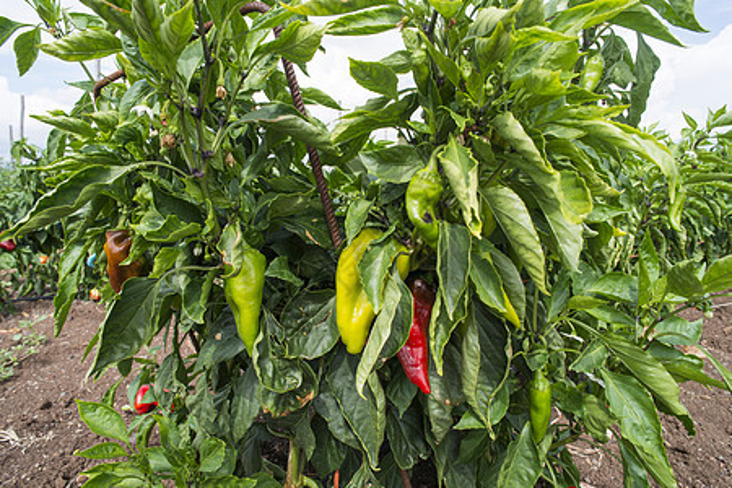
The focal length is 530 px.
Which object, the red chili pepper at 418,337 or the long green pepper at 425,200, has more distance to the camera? the red chili pepper
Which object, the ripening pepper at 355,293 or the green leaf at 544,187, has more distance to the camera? the ripening pepper
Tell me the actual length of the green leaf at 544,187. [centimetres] ~15.3 cm
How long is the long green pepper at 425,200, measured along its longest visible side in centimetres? ~8.2 cm
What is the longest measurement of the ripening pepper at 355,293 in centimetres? ~13.3 cm
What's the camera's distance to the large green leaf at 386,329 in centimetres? ~51.0 cm
